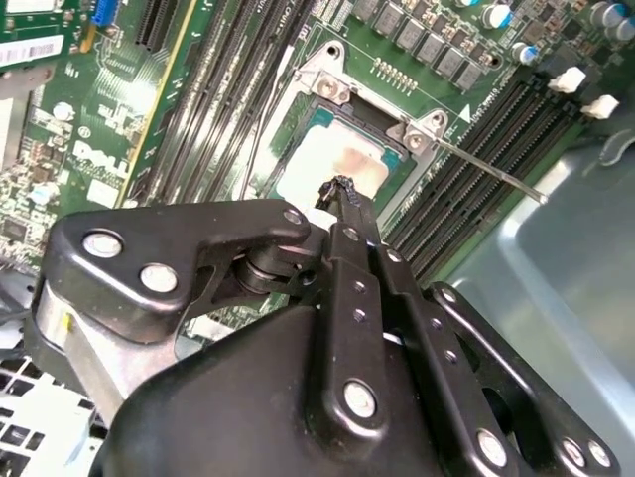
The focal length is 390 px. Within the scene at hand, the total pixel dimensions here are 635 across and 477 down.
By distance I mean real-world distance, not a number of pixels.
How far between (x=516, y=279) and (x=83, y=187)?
21.7cm

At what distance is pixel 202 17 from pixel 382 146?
0.298 ft

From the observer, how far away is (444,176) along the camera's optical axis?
0.634 ft

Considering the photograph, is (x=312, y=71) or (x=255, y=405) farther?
(x=312, y=71)

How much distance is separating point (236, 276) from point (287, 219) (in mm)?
22

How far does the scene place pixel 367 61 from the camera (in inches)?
6.57

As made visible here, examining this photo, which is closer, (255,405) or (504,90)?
(255,405)

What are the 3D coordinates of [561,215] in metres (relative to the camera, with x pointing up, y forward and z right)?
(0.009, 0.181, 0.114)

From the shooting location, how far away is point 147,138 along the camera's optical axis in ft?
0.508

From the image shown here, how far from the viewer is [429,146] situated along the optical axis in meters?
0.185

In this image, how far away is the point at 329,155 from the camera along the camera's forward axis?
18.1cm

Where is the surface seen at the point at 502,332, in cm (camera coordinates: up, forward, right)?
(-4.4, 17.7, 8.4)

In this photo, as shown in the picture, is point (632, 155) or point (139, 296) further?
point (632, 155)

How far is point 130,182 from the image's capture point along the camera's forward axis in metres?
0.163

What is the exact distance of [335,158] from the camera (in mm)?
181

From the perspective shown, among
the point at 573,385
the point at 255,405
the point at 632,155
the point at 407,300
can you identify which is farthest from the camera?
the point at 632,155

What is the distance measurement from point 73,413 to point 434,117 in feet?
0.889

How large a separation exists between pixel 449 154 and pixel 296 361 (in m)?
0.147

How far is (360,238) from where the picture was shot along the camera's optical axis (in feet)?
0.425

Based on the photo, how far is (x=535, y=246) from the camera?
18.5 cm

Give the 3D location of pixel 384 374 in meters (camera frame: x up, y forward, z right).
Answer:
(-0.025, 0.072, 0.012)

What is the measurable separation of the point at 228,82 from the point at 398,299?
12.0cm

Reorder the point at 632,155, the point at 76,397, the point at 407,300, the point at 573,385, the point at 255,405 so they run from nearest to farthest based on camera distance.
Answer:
the point at 255,405, the point at 407,300, the point at 573,385, the point at 632,155, the point at 76,397
